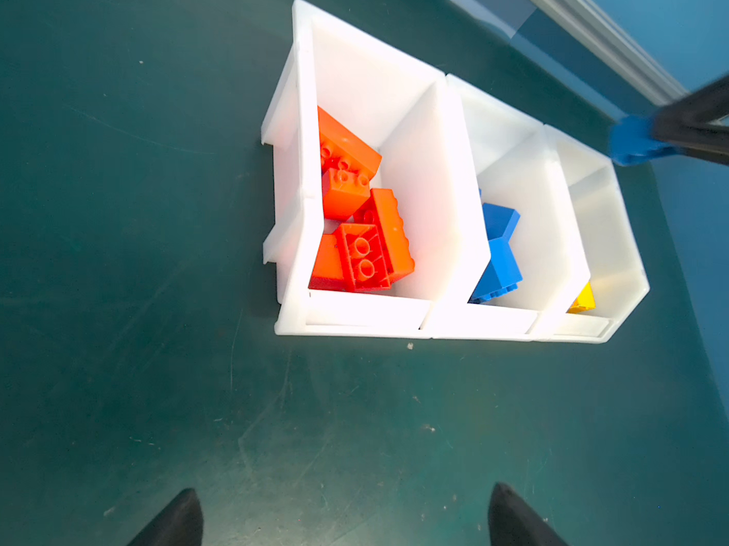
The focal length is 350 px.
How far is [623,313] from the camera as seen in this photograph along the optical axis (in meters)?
0.361

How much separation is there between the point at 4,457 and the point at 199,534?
13.1 cm

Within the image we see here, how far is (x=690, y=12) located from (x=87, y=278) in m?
0.809

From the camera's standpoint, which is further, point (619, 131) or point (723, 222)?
point (723, 222)

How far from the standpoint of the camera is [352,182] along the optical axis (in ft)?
0.821

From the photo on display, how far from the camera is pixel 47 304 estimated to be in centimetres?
16.5

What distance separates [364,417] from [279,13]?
32.4 cm

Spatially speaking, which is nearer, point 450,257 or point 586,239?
point 450,257

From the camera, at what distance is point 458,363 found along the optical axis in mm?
297

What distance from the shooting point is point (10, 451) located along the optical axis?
141 mm

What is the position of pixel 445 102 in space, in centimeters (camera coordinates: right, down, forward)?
(5.6, -11.2, 25.8)

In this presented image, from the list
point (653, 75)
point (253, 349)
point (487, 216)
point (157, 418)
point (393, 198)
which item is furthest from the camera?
point (653, 75)

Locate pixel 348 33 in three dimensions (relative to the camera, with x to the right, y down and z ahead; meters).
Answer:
(-0.012, -0.142, 0.228)

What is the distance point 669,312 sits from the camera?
21.91 inches

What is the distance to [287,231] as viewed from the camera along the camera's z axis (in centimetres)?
19.2

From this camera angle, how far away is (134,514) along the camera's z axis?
157 mm

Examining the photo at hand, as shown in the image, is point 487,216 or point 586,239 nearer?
point 487,216

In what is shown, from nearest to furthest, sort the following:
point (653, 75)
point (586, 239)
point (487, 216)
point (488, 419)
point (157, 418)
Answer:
point (157, 418) < point (488, 419) < point (487, 216) < point (586, 239) < point (653, 75)

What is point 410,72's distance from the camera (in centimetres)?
25.7

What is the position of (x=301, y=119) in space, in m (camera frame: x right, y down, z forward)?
(-0.034, -0.075, 0.185)

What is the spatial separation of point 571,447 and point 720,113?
11.09 inches

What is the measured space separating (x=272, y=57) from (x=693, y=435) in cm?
66.6

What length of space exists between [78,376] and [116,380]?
0.017 metres
